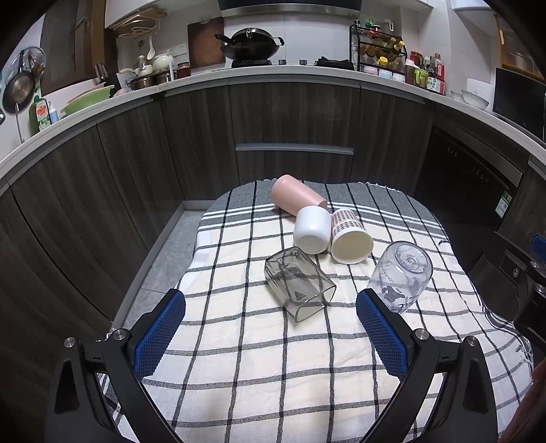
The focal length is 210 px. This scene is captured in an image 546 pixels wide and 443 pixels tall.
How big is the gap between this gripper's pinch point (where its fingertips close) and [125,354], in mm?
95

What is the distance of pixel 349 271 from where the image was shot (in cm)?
33.7

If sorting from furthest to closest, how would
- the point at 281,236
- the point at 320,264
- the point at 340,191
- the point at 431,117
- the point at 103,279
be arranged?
the point at 431,117, the point at 103,279, the point at 340,191, the point at 281,236, the point at 320,264

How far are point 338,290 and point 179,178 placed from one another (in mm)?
1128

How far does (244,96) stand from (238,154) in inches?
12.13

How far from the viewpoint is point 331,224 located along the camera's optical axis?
0.375 meters

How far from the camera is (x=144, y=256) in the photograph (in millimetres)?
872

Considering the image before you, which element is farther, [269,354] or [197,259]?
[197,259]

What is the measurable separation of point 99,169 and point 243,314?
0.710m

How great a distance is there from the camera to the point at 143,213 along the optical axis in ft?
2.765

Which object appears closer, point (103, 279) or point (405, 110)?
point (103, 279)

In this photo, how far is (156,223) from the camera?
968 mm

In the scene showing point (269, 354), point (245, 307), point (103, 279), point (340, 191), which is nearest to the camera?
point (269, 354)

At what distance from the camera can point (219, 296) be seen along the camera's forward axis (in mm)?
307

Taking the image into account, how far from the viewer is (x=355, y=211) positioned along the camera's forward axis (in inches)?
18.16

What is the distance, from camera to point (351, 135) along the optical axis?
0.872 meters

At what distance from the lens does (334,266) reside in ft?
1.139

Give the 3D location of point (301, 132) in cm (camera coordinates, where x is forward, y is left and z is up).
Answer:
(90.1, -14.7, 46.8)

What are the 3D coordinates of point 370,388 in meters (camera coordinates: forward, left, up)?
(0.186, -0.127, -0.201)

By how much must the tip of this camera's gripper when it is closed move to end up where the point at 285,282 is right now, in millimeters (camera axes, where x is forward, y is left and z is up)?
(136, -20, -32)

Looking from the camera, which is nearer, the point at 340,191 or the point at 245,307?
the point at 245,307

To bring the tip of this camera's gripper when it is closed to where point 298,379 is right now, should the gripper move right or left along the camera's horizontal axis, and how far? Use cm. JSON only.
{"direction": "right", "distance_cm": 3.5}

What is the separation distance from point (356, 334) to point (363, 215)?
28.5 centimetres

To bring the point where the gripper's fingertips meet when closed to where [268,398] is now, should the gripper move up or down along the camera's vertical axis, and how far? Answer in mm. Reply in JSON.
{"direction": "down", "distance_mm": 165}

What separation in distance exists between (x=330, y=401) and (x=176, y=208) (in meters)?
1.224

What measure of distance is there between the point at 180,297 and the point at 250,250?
282mm

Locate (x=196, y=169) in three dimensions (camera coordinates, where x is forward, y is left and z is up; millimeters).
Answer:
(1087, 415, 348)
